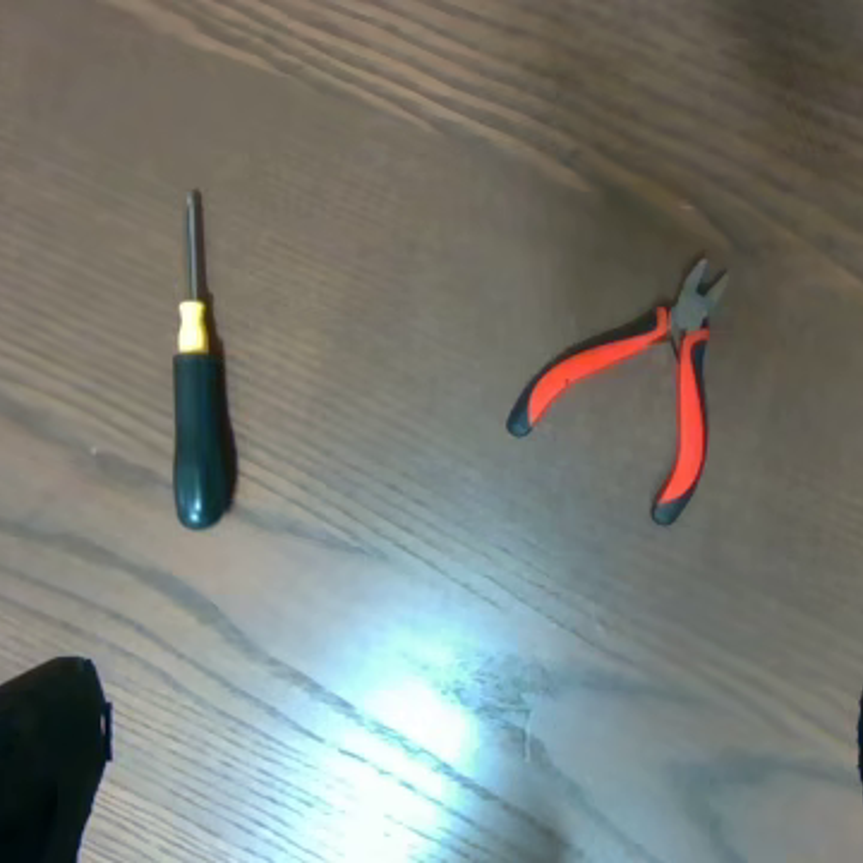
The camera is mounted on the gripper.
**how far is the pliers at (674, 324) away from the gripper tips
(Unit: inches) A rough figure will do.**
~10 in

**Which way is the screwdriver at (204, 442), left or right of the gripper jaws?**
left

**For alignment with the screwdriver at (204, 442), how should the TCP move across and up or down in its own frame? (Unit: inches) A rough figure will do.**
5 in to the left, 3 in down

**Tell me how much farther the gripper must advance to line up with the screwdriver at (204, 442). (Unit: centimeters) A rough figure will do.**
~23 cm

